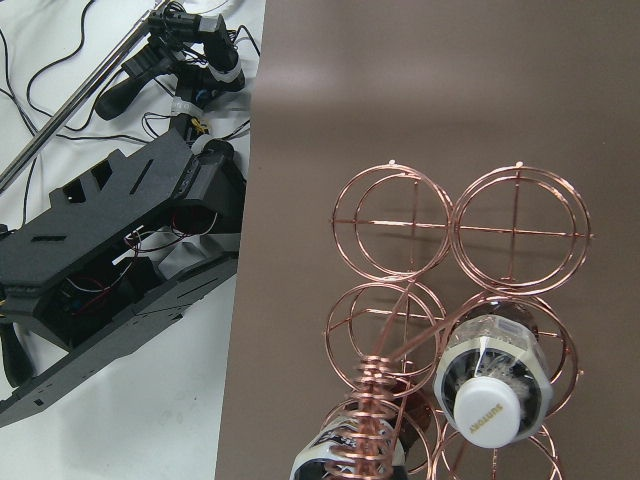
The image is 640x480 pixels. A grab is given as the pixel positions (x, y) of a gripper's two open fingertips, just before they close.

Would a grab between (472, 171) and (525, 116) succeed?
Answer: No

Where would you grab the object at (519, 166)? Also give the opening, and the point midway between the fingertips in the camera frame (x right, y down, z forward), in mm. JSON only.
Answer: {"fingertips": [[541, 206], [570, 175]], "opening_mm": 37, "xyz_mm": [215, -47, 425]}

